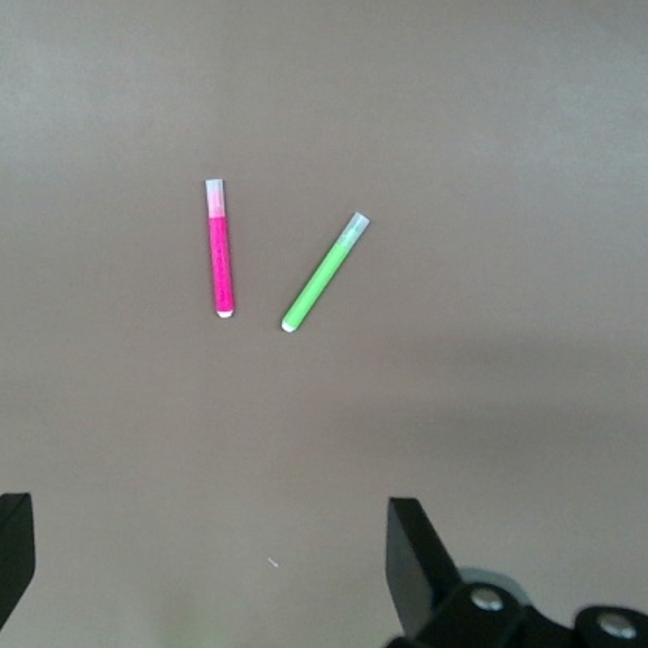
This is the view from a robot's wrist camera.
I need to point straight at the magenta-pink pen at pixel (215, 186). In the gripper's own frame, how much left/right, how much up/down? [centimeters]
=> left 2, up 11
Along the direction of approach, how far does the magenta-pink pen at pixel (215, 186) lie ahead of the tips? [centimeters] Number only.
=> 42
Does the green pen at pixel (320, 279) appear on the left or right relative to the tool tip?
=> right
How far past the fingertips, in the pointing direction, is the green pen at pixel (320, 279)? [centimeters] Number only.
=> 42
